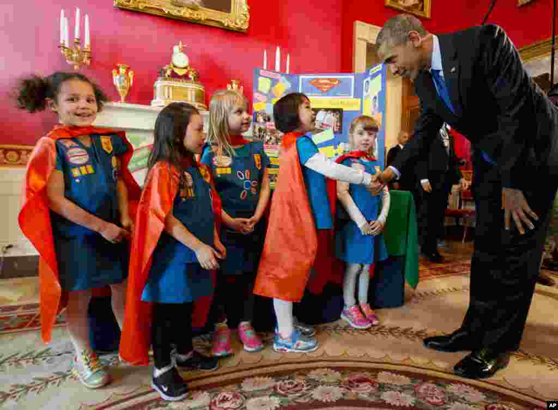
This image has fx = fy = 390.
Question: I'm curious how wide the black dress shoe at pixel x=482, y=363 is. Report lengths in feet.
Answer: about 0.4 feet

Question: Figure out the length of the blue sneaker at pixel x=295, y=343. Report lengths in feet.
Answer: about 0.7 feet

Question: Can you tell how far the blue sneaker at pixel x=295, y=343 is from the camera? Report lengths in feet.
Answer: about 5.9 feet

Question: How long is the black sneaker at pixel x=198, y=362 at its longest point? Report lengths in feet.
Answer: about 0.6 feet

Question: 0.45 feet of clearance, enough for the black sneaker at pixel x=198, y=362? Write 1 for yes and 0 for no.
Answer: 1

